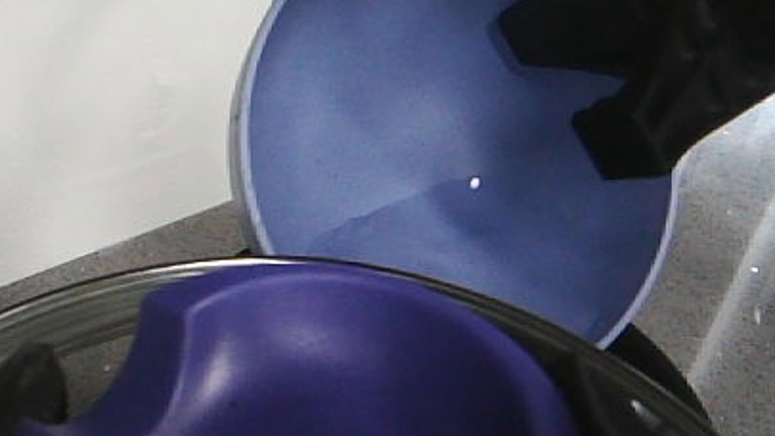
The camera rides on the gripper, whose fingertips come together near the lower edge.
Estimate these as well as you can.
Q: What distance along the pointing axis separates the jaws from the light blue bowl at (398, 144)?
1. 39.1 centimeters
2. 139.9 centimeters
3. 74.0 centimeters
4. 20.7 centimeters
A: 4
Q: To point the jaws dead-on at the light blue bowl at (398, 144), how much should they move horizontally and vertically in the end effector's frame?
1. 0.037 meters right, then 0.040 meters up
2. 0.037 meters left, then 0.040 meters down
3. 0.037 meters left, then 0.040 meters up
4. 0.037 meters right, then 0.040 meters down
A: 4
